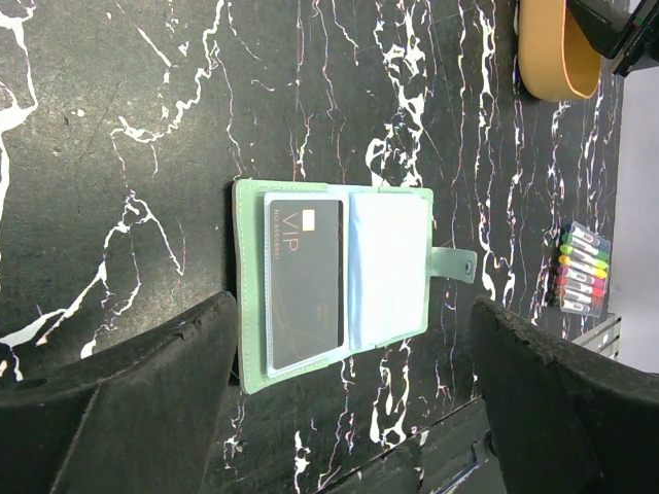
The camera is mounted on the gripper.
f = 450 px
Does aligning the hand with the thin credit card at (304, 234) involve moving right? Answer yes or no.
No.
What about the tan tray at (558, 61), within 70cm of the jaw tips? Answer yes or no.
Yes.
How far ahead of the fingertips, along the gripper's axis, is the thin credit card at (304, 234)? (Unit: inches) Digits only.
2.9
